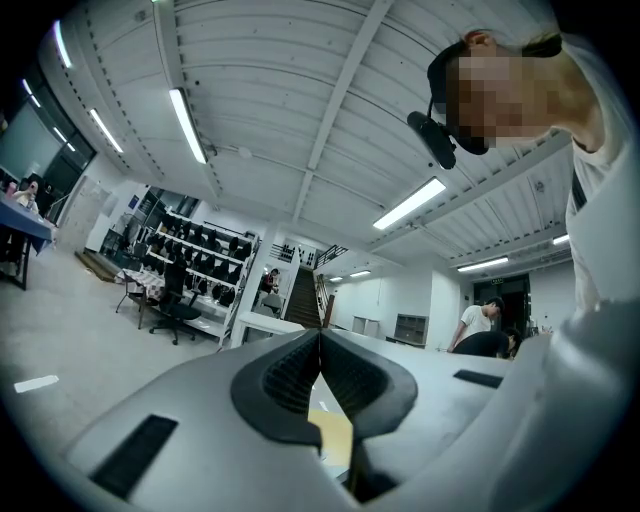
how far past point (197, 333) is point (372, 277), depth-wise 295 cm farther.
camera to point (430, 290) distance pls About 297 cm from the camera.
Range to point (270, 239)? Its depth is about 320 cm.
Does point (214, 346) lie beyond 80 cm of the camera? yes
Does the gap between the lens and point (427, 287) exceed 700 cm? no
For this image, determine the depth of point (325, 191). It's roughly 246 cm from the lens.
